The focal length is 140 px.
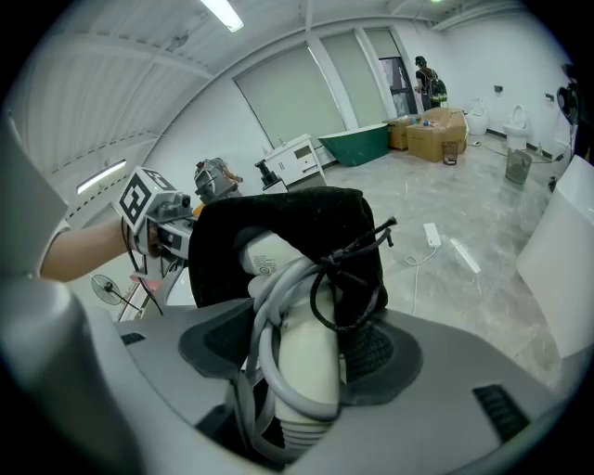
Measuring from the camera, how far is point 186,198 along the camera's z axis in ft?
0.625

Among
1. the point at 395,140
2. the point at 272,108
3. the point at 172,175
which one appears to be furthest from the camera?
the point at 172,175

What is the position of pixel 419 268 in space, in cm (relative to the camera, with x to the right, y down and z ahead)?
(78.3, 24.0, 73.5)

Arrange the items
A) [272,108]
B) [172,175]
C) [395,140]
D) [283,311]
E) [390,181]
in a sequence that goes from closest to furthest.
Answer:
[283,311] → [390,181] → [395,140] → [272,108] → [172,175]

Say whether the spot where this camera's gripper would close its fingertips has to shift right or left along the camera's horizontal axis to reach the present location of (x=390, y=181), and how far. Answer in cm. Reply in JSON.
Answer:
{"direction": "right", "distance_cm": 115.6}

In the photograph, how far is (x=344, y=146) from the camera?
204.0cm

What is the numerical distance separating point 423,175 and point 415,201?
0.567 metres

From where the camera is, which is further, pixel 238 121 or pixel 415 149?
pixel 238 121

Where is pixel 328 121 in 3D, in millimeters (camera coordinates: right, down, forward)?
(598, -2242, 2384)

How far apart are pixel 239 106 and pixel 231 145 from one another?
826mm

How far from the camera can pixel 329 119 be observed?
2358 mm

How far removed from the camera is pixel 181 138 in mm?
2316

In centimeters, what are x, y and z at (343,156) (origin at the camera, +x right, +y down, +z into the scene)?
(79.2, -131.9, 222.4)

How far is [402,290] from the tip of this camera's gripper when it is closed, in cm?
92.4

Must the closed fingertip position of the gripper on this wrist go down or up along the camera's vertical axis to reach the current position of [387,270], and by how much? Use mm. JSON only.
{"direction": "down", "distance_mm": 210}

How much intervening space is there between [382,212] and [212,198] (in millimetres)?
1368

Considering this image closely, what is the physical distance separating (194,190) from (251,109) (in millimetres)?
2429

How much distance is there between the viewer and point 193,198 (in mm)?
3245

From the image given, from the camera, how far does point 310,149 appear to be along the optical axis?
7.346ft

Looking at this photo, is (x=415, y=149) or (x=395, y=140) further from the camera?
(x=395, y=140)

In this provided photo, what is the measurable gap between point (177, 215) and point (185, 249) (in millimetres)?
62

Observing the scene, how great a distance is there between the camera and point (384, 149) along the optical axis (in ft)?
6.735

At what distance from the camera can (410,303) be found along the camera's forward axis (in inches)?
24.67

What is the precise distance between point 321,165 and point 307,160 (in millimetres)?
590

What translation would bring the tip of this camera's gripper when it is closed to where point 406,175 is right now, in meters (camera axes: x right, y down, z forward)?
(1.370, -0.757, 1.335)

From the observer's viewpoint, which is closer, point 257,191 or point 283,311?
point 283,311

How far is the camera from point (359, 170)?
209.3 cm
